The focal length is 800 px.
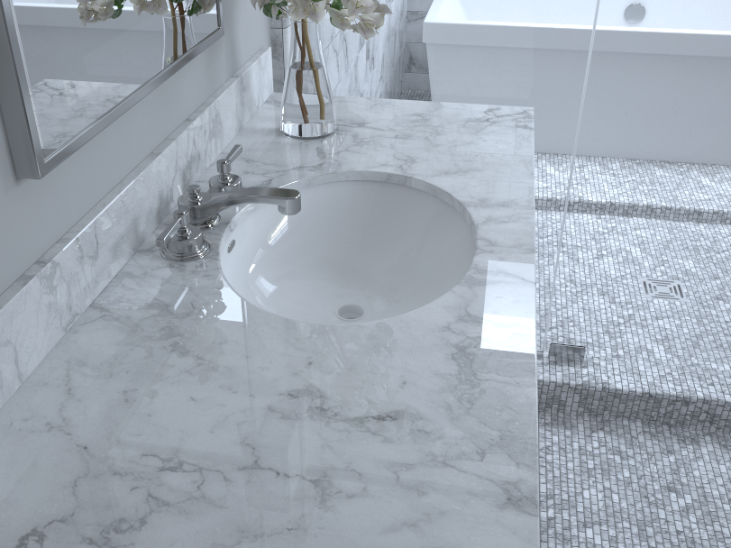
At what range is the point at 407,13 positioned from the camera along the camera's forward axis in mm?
5890

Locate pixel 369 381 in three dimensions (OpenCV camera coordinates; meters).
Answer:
(0.00, 0.13, 0.98)

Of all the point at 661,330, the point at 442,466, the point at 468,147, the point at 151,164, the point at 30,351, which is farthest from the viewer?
the point at 661,330

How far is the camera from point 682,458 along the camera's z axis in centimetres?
212

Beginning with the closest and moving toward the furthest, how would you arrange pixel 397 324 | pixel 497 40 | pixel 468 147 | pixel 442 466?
pixel 442 466
pixel 397 324
pixel 468 147
pixel 497 40

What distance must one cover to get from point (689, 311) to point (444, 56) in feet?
7.39

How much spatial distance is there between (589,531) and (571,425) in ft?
1.23

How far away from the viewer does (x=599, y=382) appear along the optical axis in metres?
2.22

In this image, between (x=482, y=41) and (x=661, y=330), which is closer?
(x=661, y=330)

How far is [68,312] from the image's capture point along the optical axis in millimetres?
1060

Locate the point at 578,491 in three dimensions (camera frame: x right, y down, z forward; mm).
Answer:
(532, 545, 2006)

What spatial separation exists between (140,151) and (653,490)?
150 cm

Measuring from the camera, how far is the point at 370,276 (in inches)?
57.8

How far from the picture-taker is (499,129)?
173 centimetres

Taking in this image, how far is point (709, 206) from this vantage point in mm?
4315

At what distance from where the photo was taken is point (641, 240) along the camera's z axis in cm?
424

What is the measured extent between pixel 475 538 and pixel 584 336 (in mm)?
3232

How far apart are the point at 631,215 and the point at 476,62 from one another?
55.0 inches

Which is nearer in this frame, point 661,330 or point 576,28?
point 661,330

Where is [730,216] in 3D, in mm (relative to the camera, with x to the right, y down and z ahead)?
(1926, -301, 4293)

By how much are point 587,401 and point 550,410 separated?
0.34 ft

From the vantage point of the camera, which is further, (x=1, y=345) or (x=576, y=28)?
(x=576, y=28)

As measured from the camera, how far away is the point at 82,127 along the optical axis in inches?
41.0
